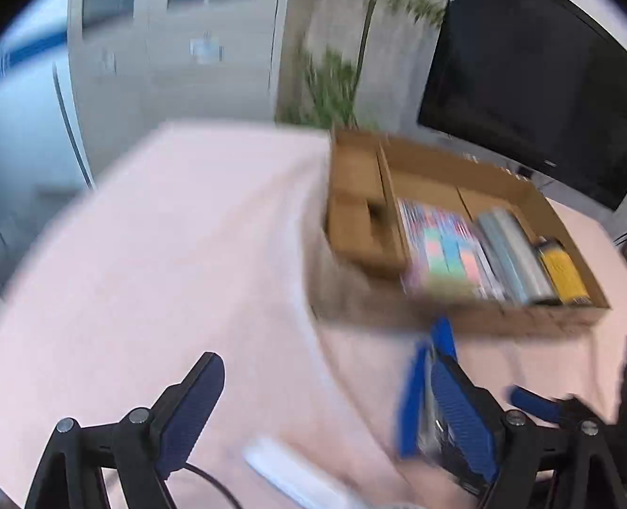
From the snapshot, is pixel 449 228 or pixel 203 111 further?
pixel 203 111

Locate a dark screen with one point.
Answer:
(537, 90)

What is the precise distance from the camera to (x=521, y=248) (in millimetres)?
313

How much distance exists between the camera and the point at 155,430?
6.0 cm

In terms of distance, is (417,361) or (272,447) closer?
(272,447)

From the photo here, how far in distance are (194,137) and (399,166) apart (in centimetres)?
43.7

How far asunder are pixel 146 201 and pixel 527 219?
73.1 centimetres

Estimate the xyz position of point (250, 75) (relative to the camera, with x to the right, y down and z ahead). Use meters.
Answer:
(-0.179, -0.501, 0.688)

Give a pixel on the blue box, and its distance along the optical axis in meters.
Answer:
(414, 401), 0.232 meters

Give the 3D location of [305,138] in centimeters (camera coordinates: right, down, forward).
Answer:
(-1.9, -25.2, 59.6)

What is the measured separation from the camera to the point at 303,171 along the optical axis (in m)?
0.498

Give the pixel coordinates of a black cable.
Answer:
(234,501)

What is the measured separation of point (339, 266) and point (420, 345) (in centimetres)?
13.1

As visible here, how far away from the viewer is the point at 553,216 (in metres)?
0.418

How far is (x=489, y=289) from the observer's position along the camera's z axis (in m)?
0.293

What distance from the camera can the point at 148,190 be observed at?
0.422 meters

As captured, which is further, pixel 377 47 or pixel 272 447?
pixel 377 47

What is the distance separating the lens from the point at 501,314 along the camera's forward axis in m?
0.265

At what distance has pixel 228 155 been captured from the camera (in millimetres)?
514

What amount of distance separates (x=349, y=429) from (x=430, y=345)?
12.3 centimetres

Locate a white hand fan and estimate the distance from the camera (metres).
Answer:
[325,481], 0.177 metres
